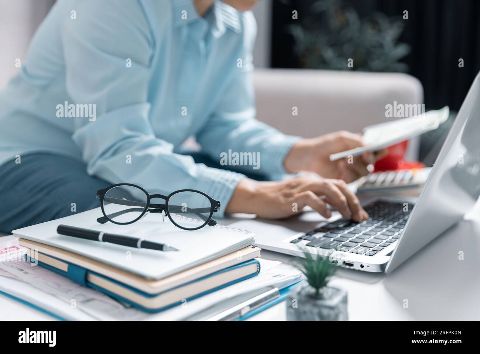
Depth of the white notebook located at (147, 231) from the viewer? Give it in mm. Digits only.
Answer:
780
How much farther off is pixel (38, 168) than the black pen located at (111, 238)? Give it in mm. Digits only.
Answer:
346
Now determine: pixel (13, 154) or the blue notebook cover located at (83, 272), which is farther from the camera?
Answer:
pixel (13, 154)
Any idea how far the laptop keyboard located at (362, 231) is from the blue notebook cover located at (83, 272)? Give it in mm. Digits only.
Answer:
397
How far does the camera sit from the eyeglasses? Give it in mm. Digits only.
Answer:
819
